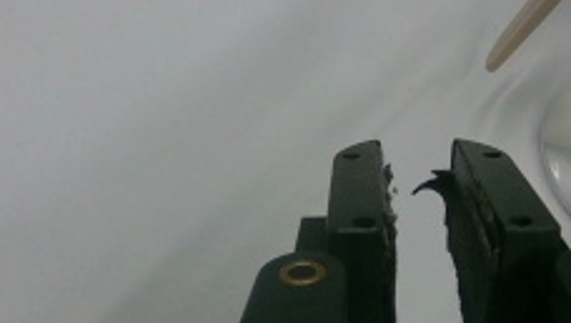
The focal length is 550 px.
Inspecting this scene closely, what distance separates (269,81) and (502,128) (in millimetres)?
92

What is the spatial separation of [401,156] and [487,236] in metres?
0.117

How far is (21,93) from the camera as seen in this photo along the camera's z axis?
0.662ft

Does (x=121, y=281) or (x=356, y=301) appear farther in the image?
(x=121, y=281)

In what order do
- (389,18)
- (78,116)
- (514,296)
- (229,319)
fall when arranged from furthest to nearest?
(389,18) → (78,116) → (229,319) → (514,296)

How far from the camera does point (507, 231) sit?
2.96 inches

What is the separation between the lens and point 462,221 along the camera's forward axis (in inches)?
3.75

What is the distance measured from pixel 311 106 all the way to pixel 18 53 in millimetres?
102

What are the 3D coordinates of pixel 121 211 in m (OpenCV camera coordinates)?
(-0.052, 0.017, 0.186)

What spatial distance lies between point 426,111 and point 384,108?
0.055ft

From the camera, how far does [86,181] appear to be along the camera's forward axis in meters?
0.190

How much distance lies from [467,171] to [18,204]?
0.147 m

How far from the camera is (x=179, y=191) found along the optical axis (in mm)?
190

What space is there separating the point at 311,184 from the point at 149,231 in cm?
5.5

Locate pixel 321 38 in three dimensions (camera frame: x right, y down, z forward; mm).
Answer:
(15, -48, 217)

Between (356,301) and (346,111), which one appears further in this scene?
(346,111)

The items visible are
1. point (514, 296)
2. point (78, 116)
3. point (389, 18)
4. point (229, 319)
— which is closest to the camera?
point (514, 296)

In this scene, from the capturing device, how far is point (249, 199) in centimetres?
19.0

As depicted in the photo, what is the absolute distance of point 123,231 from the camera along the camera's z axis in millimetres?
184

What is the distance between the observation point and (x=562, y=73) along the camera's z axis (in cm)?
21.6

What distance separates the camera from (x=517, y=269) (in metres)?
0.075

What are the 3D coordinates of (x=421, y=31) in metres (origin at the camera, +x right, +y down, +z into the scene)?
(0.056, -0.054, 0.221)

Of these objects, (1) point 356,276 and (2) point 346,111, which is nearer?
(1) point 356,276
